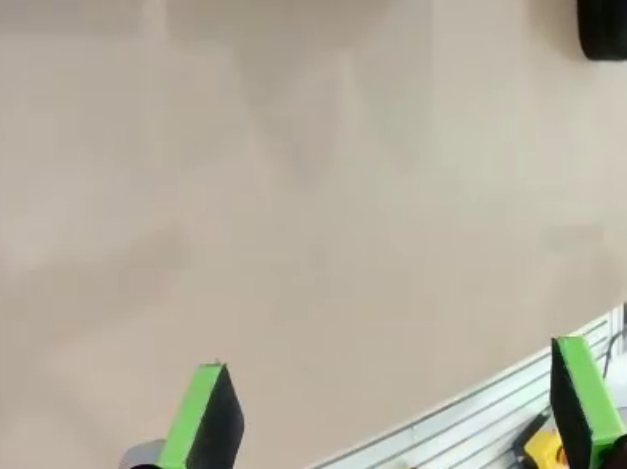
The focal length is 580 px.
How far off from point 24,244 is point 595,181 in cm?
56.9

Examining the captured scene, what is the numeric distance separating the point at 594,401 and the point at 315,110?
0.303m

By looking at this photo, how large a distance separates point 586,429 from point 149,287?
26.9 cm

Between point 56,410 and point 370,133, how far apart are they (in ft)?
0.909

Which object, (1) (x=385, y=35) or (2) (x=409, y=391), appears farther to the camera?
(2) (x=409, y=391)

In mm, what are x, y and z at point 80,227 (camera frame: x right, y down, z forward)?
(-128, -3, 301)

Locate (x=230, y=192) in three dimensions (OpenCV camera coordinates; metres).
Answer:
(-0.051, -0.025, 0.350)

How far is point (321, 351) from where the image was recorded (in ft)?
1.310

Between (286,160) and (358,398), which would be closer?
(286,160)

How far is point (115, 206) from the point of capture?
311 mm

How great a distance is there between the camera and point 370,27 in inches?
15.76

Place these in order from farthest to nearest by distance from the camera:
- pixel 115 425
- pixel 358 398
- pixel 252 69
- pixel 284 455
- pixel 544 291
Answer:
pixel 544 291 → pixel 358 398 → pixel 284 455 → pixel 252 69 → pixel 115 425

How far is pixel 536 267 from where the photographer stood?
54.0 cm

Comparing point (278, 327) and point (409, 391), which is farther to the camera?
point (409, 391)

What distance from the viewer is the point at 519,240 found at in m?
0.519

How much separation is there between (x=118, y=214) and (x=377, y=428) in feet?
0.839

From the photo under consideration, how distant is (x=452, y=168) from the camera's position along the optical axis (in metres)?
0.459

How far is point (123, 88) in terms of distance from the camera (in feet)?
1.005

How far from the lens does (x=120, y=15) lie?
0.984 feet

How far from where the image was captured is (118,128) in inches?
12.12

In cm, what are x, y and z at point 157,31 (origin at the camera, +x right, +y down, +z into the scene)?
(-9.2, -11.5, 31.3)

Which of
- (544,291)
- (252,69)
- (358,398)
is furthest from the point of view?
(544,291)

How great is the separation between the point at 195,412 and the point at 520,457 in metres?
0.798
